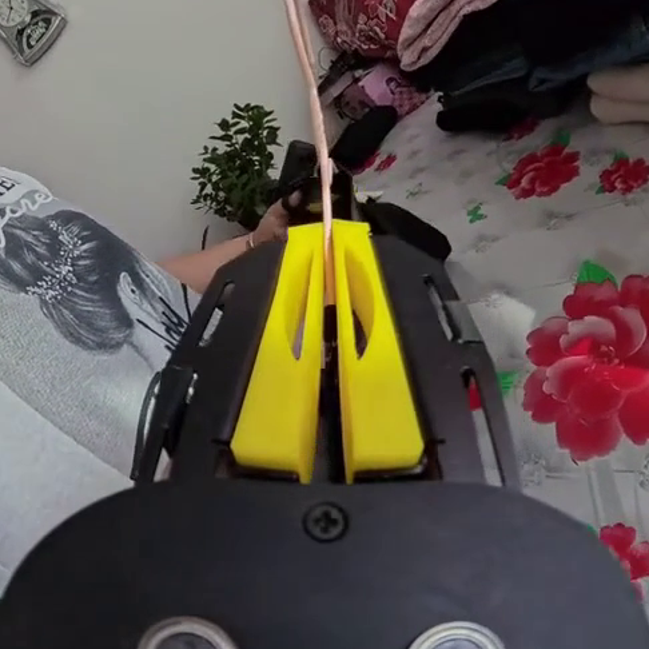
How far away from the viewer does the surface at (36, 148) sit in millimetres? It's 1345 millimeters away.
I wonder if the surface at (530, 351) is further away from the camera than the surface at (26, 11). (Y/N) N
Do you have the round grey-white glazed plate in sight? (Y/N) N
